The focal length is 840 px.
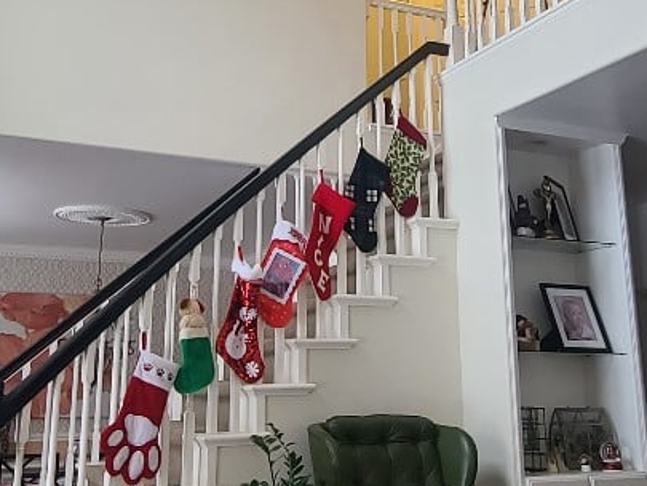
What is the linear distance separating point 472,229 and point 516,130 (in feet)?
1.88

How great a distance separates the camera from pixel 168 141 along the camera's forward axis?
4.84 meters

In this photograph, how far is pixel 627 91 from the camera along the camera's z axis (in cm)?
389

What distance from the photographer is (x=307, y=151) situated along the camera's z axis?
431 centimetres

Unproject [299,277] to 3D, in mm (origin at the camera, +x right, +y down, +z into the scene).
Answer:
(-115, 150, 4072)

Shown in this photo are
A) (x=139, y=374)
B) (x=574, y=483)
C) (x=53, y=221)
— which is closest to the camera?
(x=139, y=374)

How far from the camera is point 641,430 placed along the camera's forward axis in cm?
432

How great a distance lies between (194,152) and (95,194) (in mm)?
1210

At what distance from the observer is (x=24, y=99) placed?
4.48 m

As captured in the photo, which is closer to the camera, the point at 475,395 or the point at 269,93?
the point at 475,395

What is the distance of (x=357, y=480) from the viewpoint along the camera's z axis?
3.76m

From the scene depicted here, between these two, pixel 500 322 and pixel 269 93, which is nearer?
pixel 500 322

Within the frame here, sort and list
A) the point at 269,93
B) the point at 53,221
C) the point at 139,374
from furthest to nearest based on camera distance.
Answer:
the point at 53,221 → the point at 269,93 → the point at 139,374

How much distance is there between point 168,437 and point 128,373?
559 mm

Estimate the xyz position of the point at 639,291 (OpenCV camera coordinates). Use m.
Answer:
(2.24, 0.32, 6.09)

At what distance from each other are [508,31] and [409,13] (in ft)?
5.06

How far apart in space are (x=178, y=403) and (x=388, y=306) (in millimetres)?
1140

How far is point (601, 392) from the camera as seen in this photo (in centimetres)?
456

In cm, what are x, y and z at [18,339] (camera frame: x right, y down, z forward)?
(-259, 79, 730)

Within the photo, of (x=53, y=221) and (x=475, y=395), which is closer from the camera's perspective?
(x=475, y=395)

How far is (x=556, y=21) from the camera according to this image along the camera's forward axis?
12.8ft

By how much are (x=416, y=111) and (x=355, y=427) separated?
201 centimetres

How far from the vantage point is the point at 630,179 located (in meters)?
5.52
